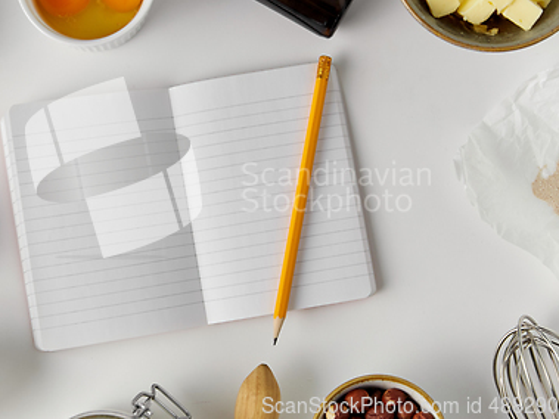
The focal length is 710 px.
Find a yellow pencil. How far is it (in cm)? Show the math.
Pixel: (300, 195)
Edges: (273, 343), (326, 56)
Size in the image = √((326 − 273)² + (343 − 56)²) = 292 px
Real size ≈ 18.6 cm
Depth = focal length × real size / size in the image = 710 × 18.6 / 292 = 45.2 cm
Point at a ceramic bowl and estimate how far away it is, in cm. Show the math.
Pixel: (382, 385)
Edges: (326, 396), (440, 406)
Size in the image = √((440 − 326)² + (406 − 396)²) = 114 px
Real size ≈ 6.7 cm
Depth = focal length × real size / size in the image = 710 × 6.7 / 114 = 41.7 cm
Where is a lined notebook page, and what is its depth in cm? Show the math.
Pixel: (81, 264)
Edges: (14, 108), (140, 335)
Size in the image = √((140 − 14)² + (335 − 108)²) = 260 px
Real size ≈ 16.6 cm
Depth = focal length × real size / size in the image = 710 × 16.6 / 260 = 45.3 cm
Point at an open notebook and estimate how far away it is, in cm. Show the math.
Pixel: (179, 205)
Edges: (16, 223), (356, 185)
Size in the image = √((356 − 16)² + (223 − 185)²) = 342 px
Real size ≈ 22.0 cm
Depth = focal length × real size / size in the image = 710 × 22.0 / 342 = 45.7 cm
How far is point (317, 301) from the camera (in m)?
0.458
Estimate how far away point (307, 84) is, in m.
0.465
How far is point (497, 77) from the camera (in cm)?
47.4
